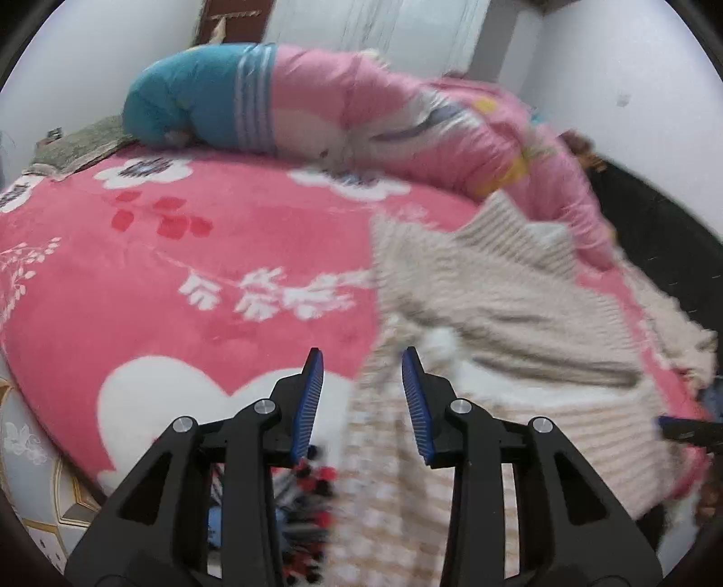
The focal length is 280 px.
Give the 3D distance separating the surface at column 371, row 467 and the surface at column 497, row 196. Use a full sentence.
A string stretched from the surface at column 371, row 467 to the surface at column 497, row 196 would measure 40.2cm.
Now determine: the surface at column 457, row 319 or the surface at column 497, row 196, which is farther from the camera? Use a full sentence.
As for the surface at column 457, row 319 and the surface at column 497, row 196, the farther away is the surface at column 497, row 196.
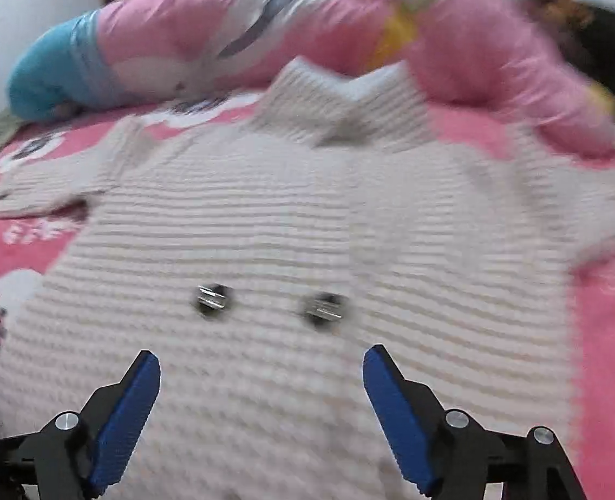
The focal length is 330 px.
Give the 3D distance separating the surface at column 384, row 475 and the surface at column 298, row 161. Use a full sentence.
A string stretched from the surface at column 384, row 475 to the surface at column 298, row 161 would measure 29.5cm.
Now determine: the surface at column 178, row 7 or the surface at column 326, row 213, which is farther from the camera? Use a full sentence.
As for the surface at column 178, row 7 and the surface at column 326, row 213, the farther away is the surface at column 178, row 7.
